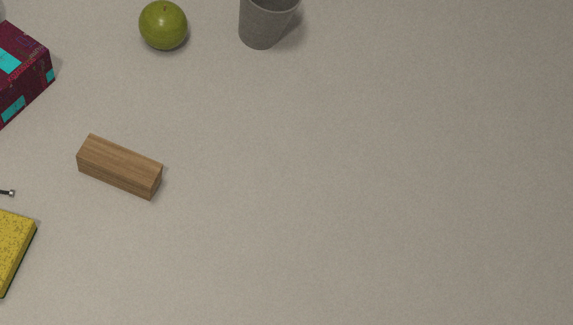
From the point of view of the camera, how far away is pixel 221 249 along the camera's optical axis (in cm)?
70.7

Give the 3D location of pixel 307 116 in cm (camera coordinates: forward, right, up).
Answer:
(82.0, 3.0, 6.7)

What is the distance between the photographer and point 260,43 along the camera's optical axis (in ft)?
2.72

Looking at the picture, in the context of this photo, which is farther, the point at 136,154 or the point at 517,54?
the point at 517,54

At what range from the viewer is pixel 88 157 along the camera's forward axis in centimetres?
66.8

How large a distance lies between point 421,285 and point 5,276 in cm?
50.1

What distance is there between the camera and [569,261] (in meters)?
0.82

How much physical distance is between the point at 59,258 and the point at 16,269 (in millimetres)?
46

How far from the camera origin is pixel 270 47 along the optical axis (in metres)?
0.85

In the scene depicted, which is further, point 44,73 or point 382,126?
point 382,126

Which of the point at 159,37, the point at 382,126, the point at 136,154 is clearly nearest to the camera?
the point at 136,154

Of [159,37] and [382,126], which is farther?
[382,126]

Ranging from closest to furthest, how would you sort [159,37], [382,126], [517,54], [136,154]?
[136,154] < [159,37] < [382,126] < [517,54]

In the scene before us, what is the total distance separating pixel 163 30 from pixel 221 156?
0.18 metres

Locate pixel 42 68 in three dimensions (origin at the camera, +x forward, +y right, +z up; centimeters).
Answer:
(70.2, -30.0, 11.5)

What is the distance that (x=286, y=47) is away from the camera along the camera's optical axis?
86.3 cm

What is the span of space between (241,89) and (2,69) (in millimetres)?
306

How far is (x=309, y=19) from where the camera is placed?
89.7cm

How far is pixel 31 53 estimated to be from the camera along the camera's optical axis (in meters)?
0.68

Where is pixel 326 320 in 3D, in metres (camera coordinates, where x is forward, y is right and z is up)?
(0.701, 0.049, -0.194)

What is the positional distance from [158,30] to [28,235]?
1.011 ft

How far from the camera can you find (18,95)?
68.9 cm

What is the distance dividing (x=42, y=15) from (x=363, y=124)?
0.47 meters
